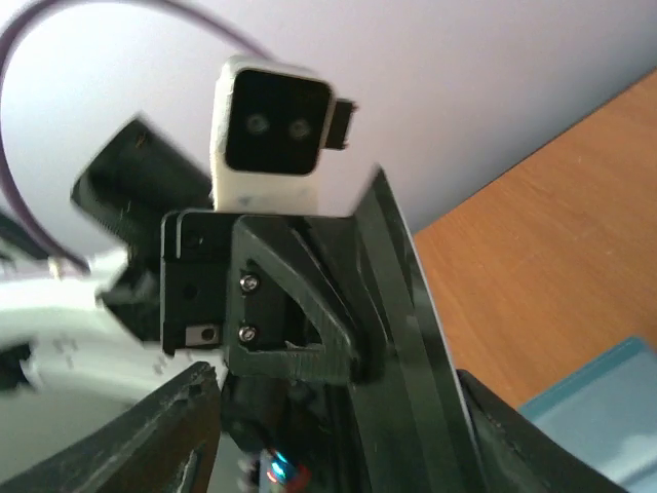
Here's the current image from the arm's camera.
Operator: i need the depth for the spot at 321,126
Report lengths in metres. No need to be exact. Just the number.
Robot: 0.17
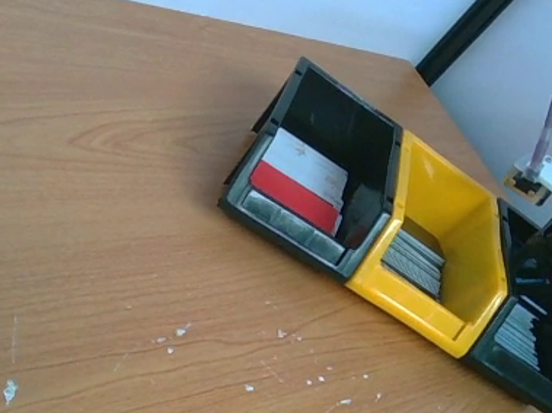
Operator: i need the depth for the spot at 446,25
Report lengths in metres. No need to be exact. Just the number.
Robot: 0.88
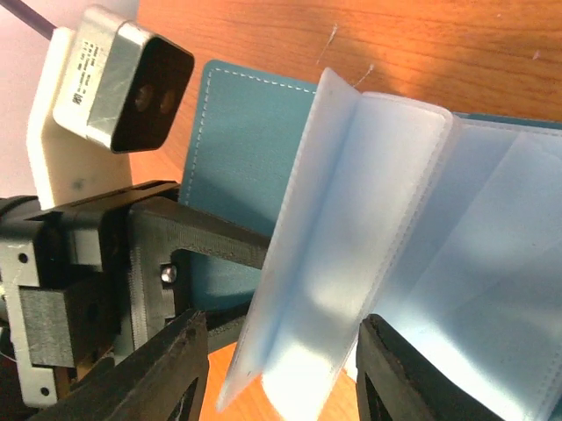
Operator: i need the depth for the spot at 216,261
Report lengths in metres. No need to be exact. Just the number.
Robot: 0.13
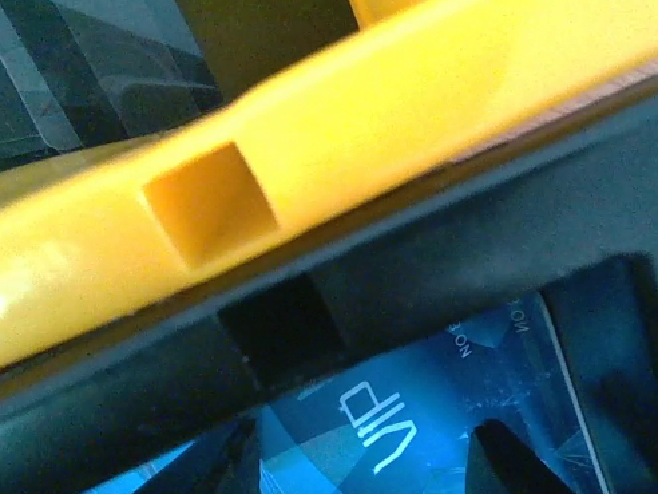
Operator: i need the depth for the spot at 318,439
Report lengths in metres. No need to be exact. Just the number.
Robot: 0.12
